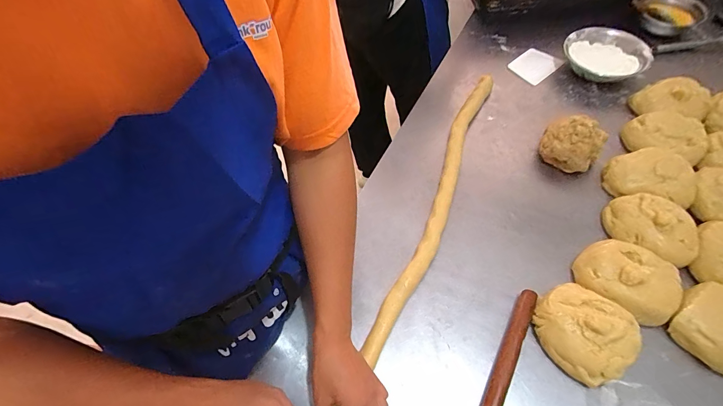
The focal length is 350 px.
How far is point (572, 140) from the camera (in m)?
0.67
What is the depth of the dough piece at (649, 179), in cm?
67.5
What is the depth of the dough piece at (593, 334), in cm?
53.6
